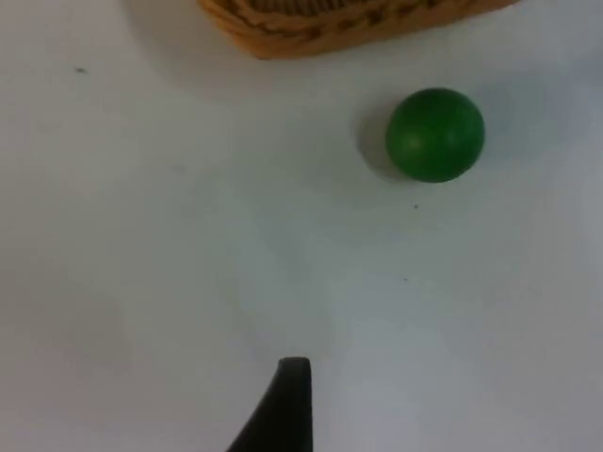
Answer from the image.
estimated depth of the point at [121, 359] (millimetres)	242
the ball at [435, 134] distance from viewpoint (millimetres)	247
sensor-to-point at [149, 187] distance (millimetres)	257
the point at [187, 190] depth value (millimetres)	260
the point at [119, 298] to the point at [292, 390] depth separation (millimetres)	150
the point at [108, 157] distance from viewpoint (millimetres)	256
